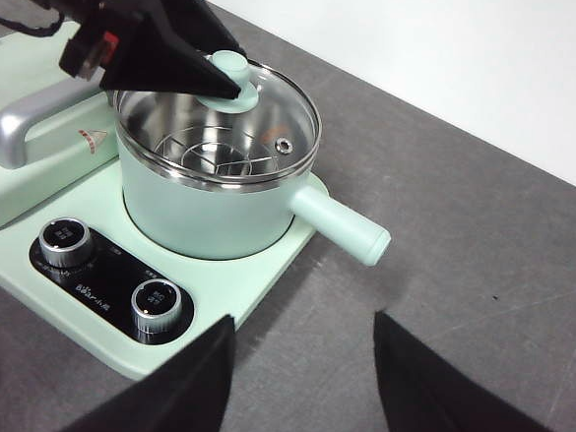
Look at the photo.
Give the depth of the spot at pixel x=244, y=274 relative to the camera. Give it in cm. 36.3 centimetres.
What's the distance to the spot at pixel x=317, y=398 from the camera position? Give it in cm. 36.4 centimetres.
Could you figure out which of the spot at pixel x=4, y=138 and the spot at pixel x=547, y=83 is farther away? The spot at pixel x=547, y=83.
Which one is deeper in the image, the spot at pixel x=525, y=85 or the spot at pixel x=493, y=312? The spot at pixel x=525, y=85.
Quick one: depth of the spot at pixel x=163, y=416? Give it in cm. 7.5 centimetres.
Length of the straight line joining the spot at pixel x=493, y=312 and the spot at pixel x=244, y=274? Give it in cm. 27.8 centimetres.
